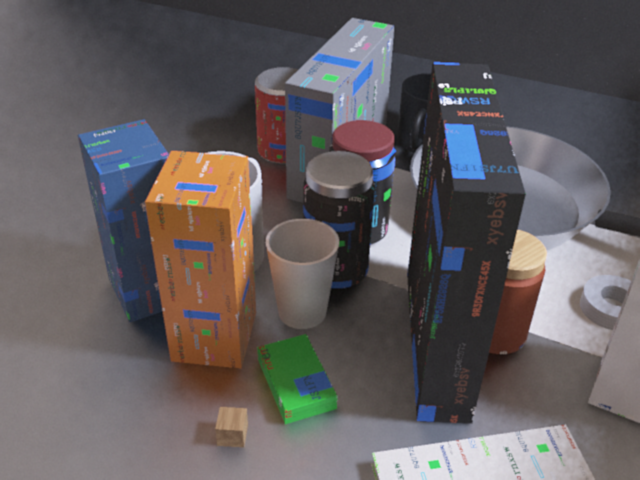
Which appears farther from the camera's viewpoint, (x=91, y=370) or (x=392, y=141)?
(x=392, y=141)

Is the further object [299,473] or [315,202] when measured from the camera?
[315,202]

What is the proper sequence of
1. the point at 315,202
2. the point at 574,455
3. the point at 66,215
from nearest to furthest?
the point at 574,455 → the point at 315,202 → the point at 66,215

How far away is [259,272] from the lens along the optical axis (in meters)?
0.830

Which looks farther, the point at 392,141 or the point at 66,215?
the point at 66,215

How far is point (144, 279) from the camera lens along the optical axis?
2.434 feet

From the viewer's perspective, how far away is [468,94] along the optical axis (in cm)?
62.1

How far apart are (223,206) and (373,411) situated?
0.786 feet

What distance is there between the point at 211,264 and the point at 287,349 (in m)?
0.129

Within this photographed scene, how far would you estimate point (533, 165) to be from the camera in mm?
991

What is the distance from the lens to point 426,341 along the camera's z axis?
2.056 ft

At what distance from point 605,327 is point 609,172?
309mm

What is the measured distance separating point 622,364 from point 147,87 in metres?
0.824

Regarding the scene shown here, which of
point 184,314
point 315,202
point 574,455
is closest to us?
point 574,455

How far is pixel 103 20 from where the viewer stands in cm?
136.9

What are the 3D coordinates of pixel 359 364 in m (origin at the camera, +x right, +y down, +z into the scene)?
(0.039, 0.122, 0.727)

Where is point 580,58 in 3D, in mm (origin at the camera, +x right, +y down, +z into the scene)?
(406, -283, 1156)

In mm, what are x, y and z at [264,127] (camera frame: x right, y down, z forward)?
(-73, -148, 973)

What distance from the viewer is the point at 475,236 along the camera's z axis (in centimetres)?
53.7

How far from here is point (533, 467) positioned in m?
0.620

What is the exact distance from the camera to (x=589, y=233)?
35.16 inches

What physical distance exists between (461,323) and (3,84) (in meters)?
0.895

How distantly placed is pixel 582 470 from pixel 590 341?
172 millimetres
